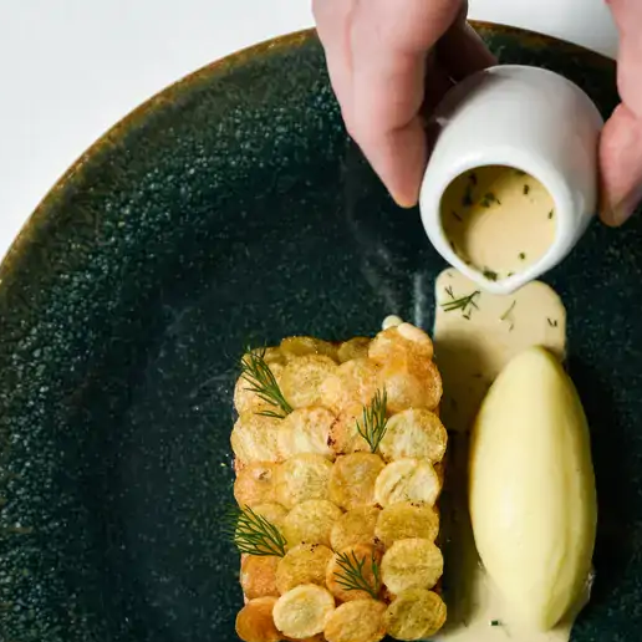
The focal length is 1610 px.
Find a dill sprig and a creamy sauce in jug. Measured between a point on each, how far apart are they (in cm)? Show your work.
Dill sprig: pixel (264, 383), depth ≈ 48.0 cm
Creamy sauce in jug: pixel (499, 219), depth ≈ 43.6 cm
Difference in the image plane ≈ 7.8 cm
Depth difference = 48.0 - 43.6 = 4.4 cm
Distance = √(difference in the image plane² + depth difference²) = √(7.8² + 4.4²) = 9.0 cm
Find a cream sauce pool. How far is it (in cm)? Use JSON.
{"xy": [464, 388], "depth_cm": 50.5}
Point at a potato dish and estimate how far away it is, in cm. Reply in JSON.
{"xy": [339, 490], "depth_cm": 47.8}
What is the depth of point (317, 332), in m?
0.50
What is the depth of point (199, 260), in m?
0.50
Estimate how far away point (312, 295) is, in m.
0.50
